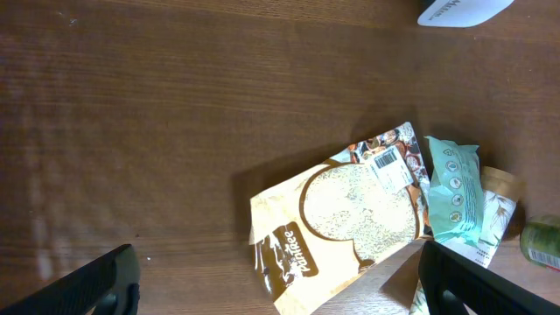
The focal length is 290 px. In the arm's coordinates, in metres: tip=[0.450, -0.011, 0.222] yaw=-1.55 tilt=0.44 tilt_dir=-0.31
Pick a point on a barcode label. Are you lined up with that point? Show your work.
Barcode label: at (386, 158)
Going straight down, the gripper lands at: (248, 180)
Error right in the image ≈ 0.159 m
Error up in the image ≈ 0.025 m
Image right, in the arm's axes = (cos(yaw), sin(yaw)) = (cos(-1.55), sin(-1.55)) = (0.021, -1.000)
Image up, in the arm's axes = (-sin(yaw), cos(yaw)) = (1.000, 0.021)
Move = error right * image right + error up * image up = 0.159 * (0.021, -1.000) + 0.025 * (1.000, 0.021) = (0.028, -0.158) m
Goal = tip + move = (0.450, -0.011) + (0.028, -0.158) = (0.478, -0.169) m
Distance to move = sqrt(0.028^2 + (-0.158)^2) = 0.160 m
Lined up (within 0.02 m)? 0.160 >= 0.02, so no
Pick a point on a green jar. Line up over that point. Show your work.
Green jar: at (541, 231)
Going straight down, the gripper lands at: (248, 180)
Error right in the image ≈ 0.359 m
Error up in the image ≈ -0.064 m
Image right, in the arm's axes = (cos(yaw), sin(yaw)) = (cos(-1.55), sin(-1.55)) = (0.021, -1.000)
Image up, in the arm's axes = (-sin(yaw), cos(yaw)) = (1.000, 0.021)
Move = error right * image right + error up * image up = 0.359 * (0.021, -1.000) + (-0.064) * (1.000, 0.021) = (-0.056, -0.360) m
Goal = tip + move = (0.450, -0.011) + (-0.056, -0.360) = (0.394, -0.371) m
Distance to move = sqrt((-0.056)^2 + (-0.360)^2) = 0.364 m
Lined up before moving (within 0.02 m)? 0.364 >= 0.02, so no
